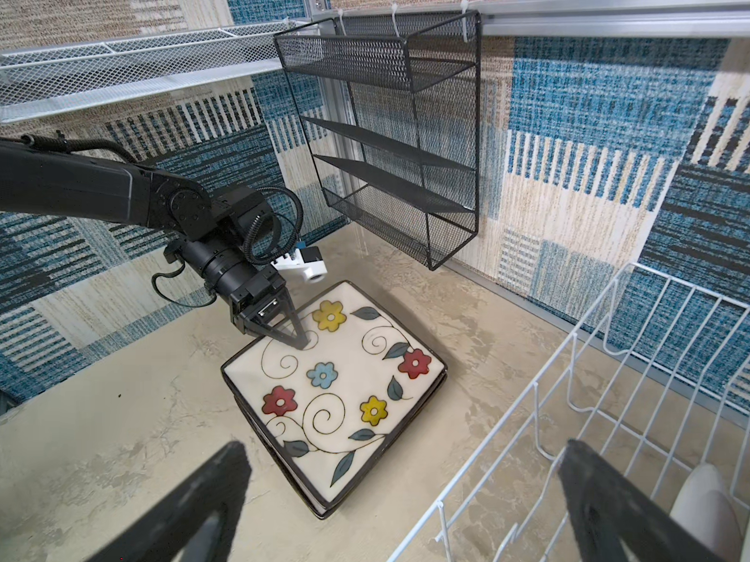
- how far left-right is the flowered square plate located at (329, 400) relative to the hand
A rough figure will do.
- Left by 10 cm.
- Measured only along the gripper's pointing direction, how far away from the fingertips is the flowered square plate located at (329, 400)? A rough figure will do.
- About 25 cm.
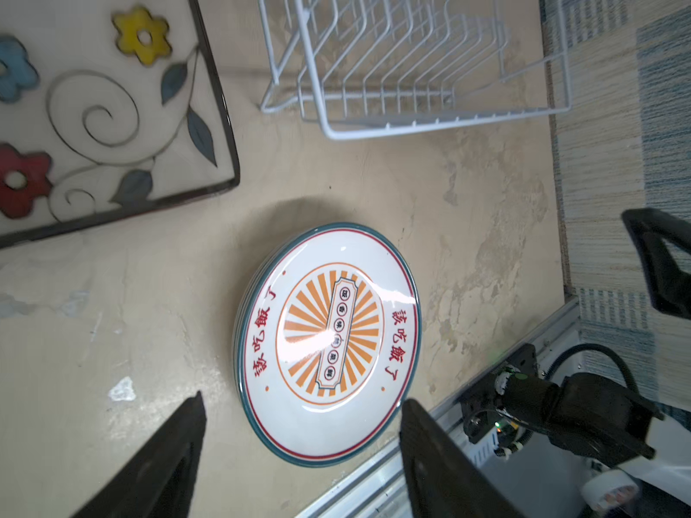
- how far left-right is the dish rack located at (402, 67) relative to the hand
A rough figure will do.
- Right by 12 cm.
- Measured only along the gripper's pointing direction, how far away from the fingertips is the dish rack located at (402, 67)? A rough figure will do.
- About 33 cm.
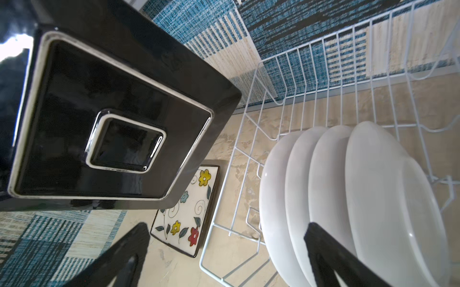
- how far left-right is the flowered square plate located at (178, 224) relative to the hand
A rough figure will do.
- Left by 14 cm.
- Measured only along the gripper's pointing direction, how far away from the fingertips is the flowered square plate located at (178, 224)? A rough figure will do.
- About 25 cm.
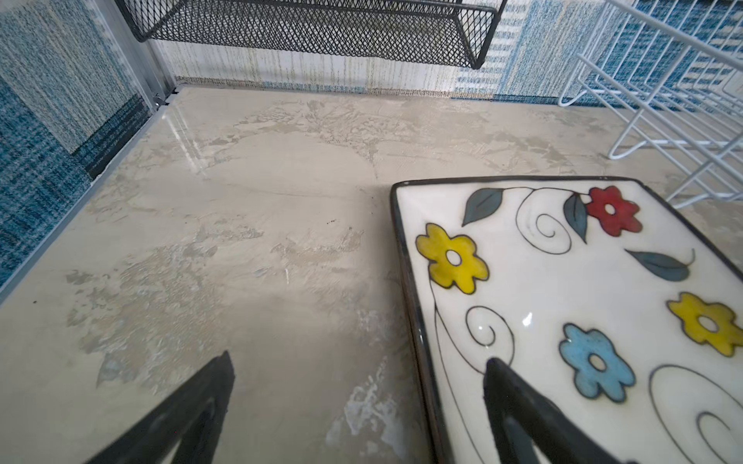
- how far left-right is the square flowered plate located at (561, 276) relative to the hand
A rough figure will do.
- Right by 13 cm.
- Measured only along the gripper's pointing direction, how far away from the fingertips is the square flowered plate located at (561, 276)? A rough figure will do.
- About 7 cm.
